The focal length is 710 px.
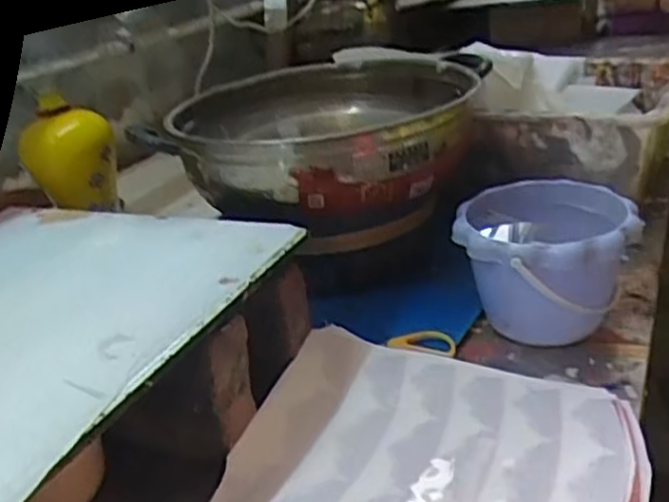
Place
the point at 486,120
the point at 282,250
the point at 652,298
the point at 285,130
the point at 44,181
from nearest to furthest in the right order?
the point at 282,250 < the point at 652,298 < the point at 44,181 < the point at 486,120 < the point at 285,130

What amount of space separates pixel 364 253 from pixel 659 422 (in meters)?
0.671

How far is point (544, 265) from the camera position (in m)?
0.582

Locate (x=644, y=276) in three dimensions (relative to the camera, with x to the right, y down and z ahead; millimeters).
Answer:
(320, 26, 735)

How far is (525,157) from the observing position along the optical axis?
91.1 centimetres

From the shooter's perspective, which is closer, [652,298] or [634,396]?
[634,396]

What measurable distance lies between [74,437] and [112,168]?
0.462 meters

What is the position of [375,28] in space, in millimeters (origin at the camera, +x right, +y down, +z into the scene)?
(79, -428, 1372)

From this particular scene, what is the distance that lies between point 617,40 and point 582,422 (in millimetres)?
2393

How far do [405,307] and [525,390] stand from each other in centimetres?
17.4

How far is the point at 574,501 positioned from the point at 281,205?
1.144ft

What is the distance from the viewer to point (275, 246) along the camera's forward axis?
0.577 meters

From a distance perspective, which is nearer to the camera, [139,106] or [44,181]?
[44,181]

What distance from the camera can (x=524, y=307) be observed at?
619 mm

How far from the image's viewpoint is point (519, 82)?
895mm

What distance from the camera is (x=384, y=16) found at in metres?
1.381

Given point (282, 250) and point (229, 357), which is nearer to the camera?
point (229, 357)

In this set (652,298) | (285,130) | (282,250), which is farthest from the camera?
(285,130)

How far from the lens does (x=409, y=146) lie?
64.7 cm

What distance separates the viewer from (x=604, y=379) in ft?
1.972

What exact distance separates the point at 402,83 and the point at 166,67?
55.0 cm

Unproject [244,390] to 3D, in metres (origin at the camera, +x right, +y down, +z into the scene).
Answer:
(-0.068, 0.105, 0.541)

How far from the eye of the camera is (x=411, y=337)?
0.657 m
